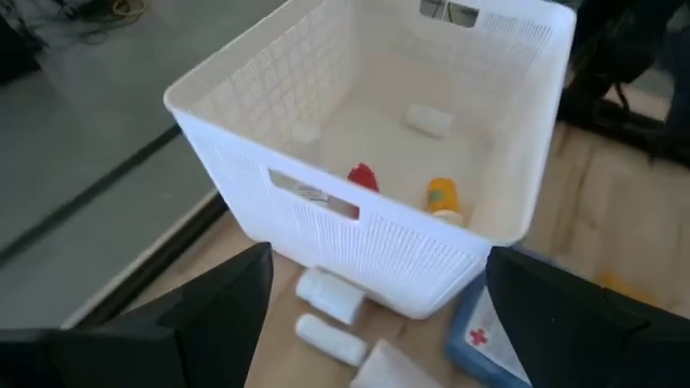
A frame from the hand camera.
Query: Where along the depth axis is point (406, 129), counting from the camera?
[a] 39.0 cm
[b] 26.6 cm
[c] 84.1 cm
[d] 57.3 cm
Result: d
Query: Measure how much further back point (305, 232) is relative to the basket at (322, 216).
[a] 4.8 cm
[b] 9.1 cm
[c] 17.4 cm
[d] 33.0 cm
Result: a
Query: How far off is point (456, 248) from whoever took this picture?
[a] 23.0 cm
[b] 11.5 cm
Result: a
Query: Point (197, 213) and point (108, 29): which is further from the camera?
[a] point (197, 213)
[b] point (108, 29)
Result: b
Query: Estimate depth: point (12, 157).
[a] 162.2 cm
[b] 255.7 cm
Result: a
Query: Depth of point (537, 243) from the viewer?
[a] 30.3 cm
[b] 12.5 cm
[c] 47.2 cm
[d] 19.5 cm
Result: c
